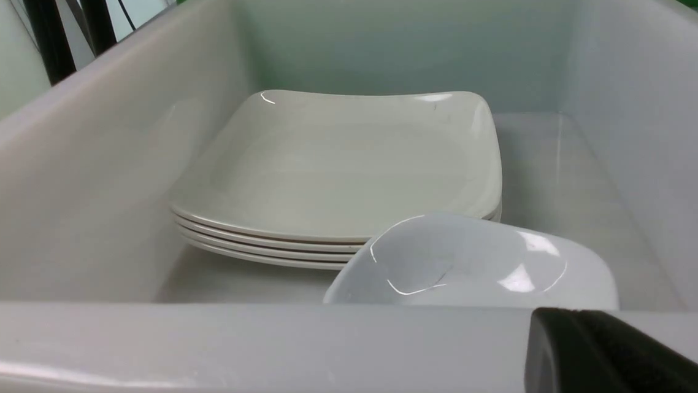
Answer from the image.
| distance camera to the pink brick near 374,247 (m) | No pink brick in view |
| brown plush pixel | Not found |
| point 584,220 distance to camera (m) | 0.411 |
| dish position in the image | 475,262 |
